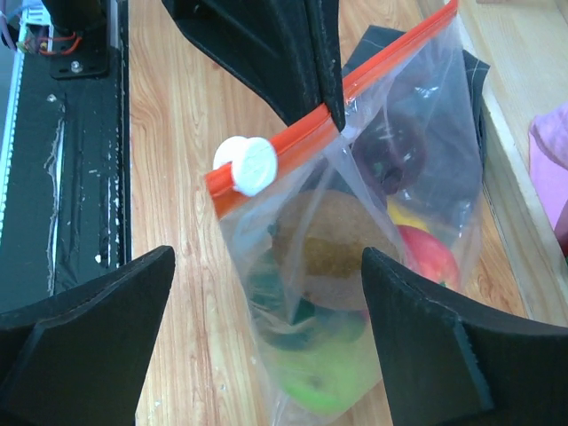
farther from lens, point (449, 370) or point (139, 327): point (139, 327)
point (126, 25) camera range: 48.2 centimetres
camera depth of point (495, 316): 7.7 centimetres
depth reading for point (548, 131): 22.5 centimetres
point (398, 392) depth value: 10.5 centimetres
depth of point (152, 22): 48.6 centimetres
